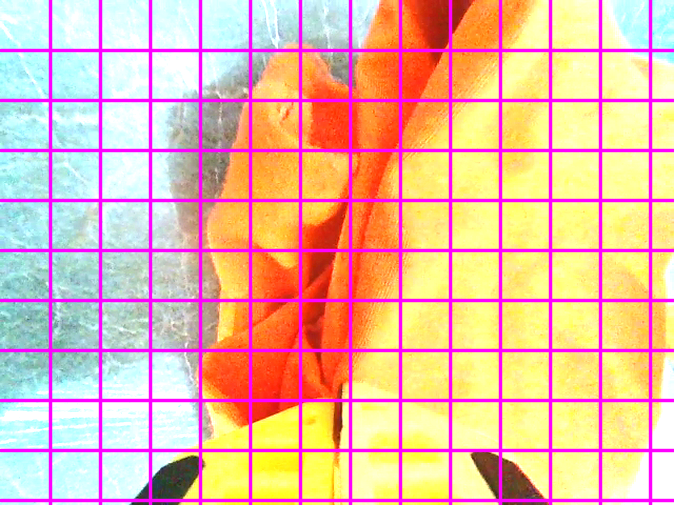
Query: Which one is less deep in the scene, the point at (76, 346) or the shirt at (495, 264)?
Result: the point at (76, 346)
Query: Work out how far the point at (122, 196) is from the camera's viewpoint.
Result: 0.087 metres
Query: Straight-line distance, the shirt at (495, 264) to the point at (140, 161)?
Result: 0.122 metres
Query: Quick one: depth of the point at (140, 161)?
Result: 0.087 metres
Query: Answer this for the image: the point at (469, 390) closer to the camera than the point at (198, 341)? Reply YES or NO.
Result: NO
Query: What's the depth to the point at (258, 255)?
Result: 0.102 metres
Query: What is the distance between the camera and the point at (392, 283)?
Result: 0.106 metres
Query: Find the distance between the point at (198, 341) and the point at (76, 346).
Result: 0.027 metres
